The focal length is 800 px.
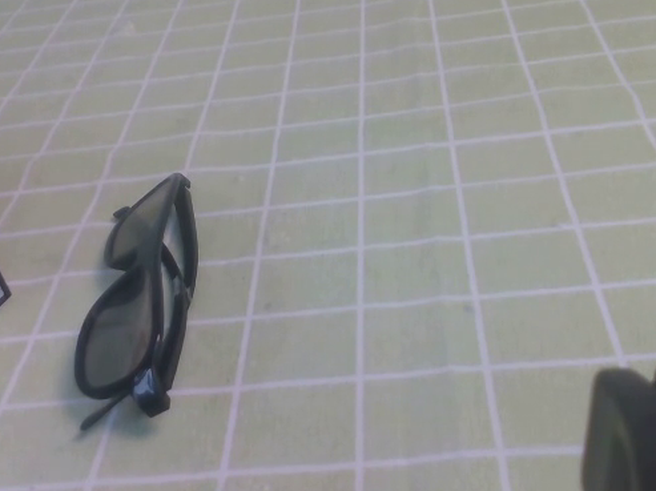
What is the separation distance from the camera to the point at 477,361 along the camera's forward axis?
0.310 m

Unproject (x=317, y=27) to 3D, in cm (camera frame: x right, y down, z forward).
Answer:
(-0.7, -15.5, 58.4)

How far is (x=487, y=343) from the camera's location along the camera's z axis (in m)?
0.316

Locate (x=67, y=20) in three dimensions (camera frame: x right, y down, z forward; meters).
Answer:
(-0.210, -0.181, 0.671)

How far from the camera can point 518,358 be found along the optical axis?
308mm

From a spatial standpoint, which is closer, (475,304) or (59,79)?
(475,304)

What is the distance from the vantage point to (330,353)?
0.326 meters

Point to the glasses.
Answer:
[136, 300]

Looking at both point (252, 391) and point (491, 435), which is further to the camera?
point (252, 391)

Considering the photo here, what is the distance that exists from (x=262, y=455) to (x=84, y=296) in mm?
138

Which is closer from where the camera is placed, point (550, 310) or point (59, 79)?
point (550, 310)

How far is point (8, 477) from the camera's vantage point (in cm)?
30.1

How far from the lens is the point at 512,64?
19.47 inches

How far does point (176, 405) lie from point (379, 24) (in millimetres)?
347

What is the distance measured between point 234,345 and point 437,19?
32.0 centimetres

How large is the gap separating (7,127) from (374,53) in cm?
24.3

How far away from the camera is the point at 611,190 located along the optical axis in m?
0.382

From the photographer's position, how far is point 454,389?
0.301 meters
